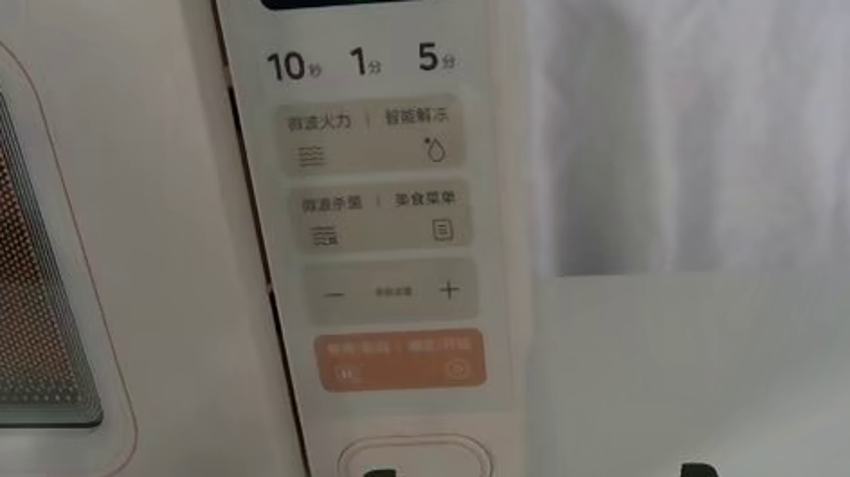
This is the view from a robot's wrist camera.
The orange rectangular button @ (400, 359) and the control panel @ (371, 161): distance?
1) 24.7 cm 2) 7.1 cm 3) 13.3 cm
2
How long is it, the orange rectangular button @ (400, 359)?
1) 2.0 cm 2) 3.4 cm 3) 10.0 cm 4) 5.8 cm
4
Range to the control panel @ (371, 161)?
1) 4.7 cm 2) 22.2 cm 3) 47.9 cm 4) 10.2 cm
2
